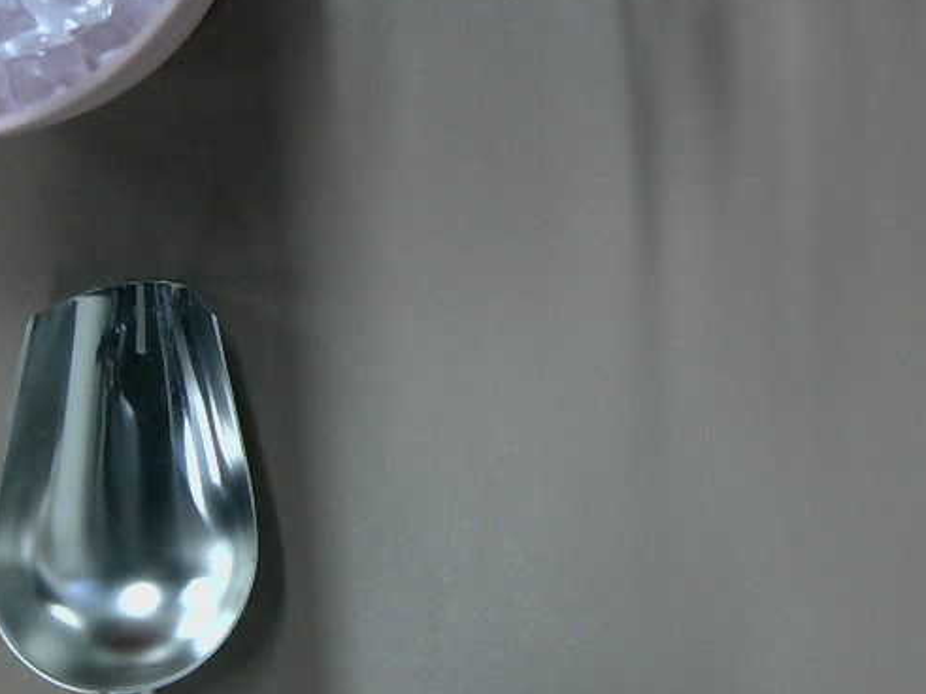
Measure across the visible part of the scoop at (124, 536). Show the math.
Actual span ≈ 15.0 cm
Endpoints: (97, 692), (169, 284)
Span in pixels = sqrt((169 - 97)^2 + (692 - 284)^2) = 414 px
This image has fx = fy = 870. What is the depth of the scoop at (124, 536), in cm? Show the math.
Depth = focal length * actual span / span in pixels = 870 * 15.0 / 414 = 31.5 cm
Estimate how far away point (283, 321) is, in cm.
34.7
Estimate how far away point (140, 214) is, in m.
0.341
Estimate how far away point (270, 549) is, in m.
0.354
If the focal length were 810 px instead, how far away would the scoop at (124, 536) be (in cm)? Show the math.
Depth = focal length * actual span / span in pixels = 810 * 15.0 / 414 = 29.3 cm
